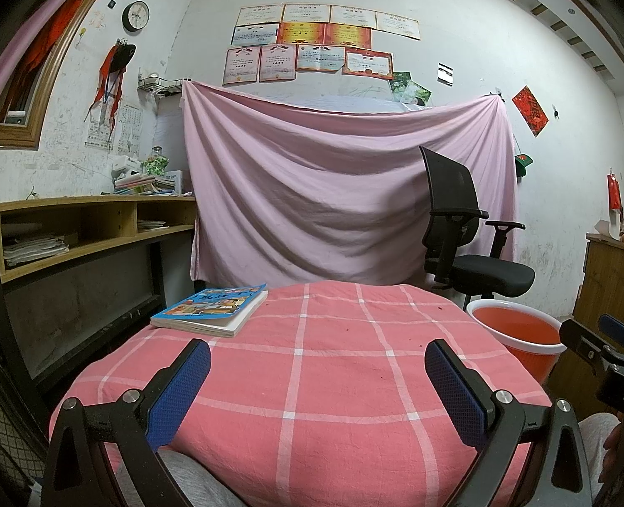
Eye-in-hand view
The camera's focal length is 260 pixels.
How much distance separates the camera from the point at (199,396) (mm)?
188
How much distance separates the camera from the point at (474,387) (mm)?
64
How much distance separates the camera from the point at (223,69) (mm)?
1108
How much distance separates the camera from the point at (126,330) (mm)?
955
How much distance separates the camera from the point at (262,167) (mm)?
1128
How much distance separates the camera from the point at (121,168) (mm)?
881
